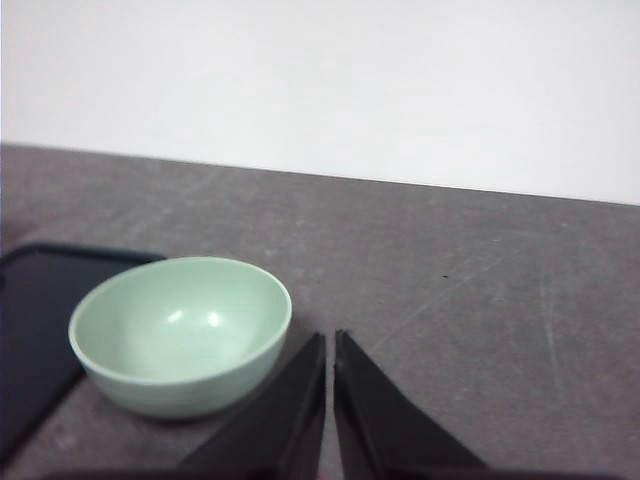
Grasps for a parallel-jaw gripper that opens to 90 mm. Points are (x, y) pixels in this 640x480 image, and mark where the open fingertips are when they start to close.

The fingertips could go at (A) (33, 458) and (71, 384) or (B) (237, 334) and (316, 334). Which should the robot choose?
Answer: B

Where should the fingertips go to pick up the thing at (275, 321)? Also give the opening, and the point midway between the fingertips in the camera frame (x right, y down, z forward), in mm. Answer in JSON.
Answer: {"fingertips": [[59, 399], [126, 358]], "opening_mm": 45, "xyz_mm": [-144, 86, 280]}

